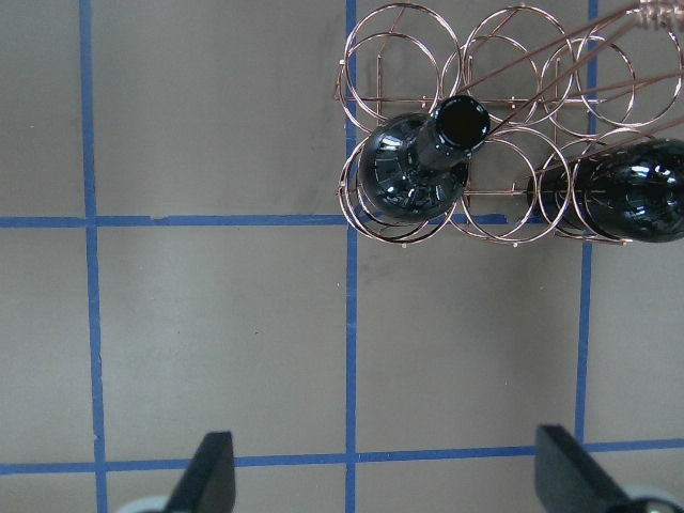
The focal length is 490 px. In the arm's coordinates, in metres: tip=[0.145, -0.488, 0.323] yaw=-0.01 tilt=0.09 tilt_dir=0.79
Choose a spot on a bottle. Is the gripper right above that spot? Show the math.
Bottle: at (414, 159)
Spot straight below the gripper: (337, 307)
Gap right in the picture ≈ 0.037 m
Gap up in the picture ≈ 0.109 m
Picture right, in the arm's axes = (cos(yaw), sin(yaw)) = (cos(-0.01), sin(-0.01)) = (1.000, -0.010)
Picture up, in the arm's axes = (-sin(yaw), cos(yaw)) = (0.010, 1.000)
Move = gap right × picture right + gap up × picture up = 0.037 × (1.000, -0.010) + 0.109 × (0.010, 1.000) = (0.038, 0.109) m
Target = tip + move = (0.145, -0.488) + (0.038, 0.109) = (0.183, -0.379) m
Length of the move = √(0.038² + 0.109²) = 0.115 m
Lined up (within 0.02 m)? 0.115 ≥ 0.02, so no
